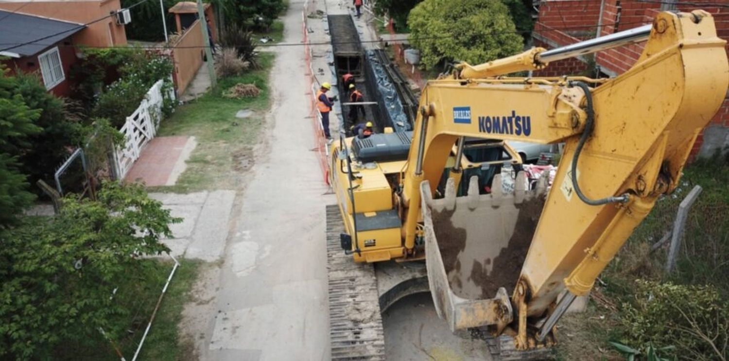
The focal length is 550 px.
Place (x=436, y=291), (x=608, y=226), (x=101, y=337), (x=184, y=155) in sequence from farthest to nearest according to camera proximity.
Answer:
1. (x=184, y=155)
2. (x=101, y=337)
3. (x=436, y=291)
4. (x=608, y=226)

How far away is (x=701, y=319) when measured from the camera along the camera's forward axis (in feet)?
20.3

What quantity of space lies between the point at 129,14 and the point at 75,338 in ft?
51.5

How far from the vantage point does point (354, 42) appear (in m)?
24.3

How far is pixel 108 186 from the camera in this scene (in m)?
7.44

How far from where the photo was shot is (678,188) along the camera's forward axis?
31.1 ft

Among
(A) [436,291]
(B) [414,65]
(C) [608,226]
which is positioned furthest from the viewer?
(B) [414,65]

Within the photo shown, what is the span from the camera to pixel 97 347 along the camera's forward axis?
282 inches

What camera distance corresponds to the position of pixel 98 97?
14.9m

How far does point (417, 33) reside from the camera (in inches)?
714

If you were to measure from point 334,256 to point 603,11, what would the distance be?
348 inches

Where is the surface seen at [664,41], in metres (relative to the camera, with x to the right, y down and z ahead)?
(1.68, -0.78, 3.08)

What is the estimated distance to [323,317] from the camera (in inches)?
308

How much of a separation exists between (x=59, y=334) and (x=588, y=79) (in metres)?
5.75

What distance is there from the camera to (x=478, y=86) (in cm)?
485

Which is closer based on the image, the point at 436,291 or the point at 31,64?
the point at 436,291

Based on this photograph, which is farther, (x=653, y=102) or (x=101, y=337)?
(x=101, y=337)

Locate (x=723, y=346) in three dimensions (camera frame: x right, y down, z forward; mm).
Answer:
(3831, 1772, 5863)

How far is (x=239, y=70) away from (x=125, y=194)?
1377 centimetres

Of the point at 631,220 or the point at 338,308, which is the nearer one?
the point at 631,220

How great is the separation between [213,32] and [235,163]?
14500mm

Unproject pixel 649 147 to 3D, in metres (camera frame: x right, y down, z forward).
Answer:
(1.64, -0.19, 3.16)

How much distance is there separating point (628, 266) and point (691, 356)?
7.11 ft
